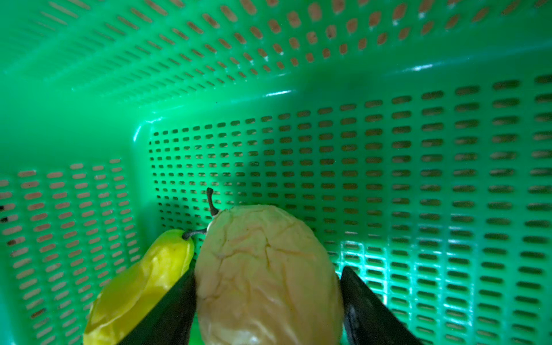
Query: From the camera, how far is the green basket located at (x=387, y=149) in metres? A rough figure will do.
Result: About 0.10 meters
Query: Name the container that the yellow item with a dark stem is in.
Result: A green basket
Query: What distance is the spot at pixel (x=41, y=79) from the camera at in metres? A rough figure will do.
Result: About 0.11 meters
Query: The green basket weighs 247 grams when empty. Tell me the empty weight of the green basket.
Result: The green basket weighs 247 grams when empty.
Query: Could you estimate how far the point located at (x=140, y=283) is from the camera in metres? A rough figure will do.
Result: About 0.14 meters
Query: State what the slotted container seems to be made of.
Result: Plastic
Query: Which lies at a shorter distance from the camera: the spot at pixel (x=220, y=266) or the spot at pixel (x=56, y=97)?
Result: The spot at pixel (x=220, y=266)
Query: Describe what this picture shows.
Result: A pale, wrinkled, rounded object is by the dark gripper fingers, next to a shiny yellow item with a dark stem, inside a green basket with rows of slots.
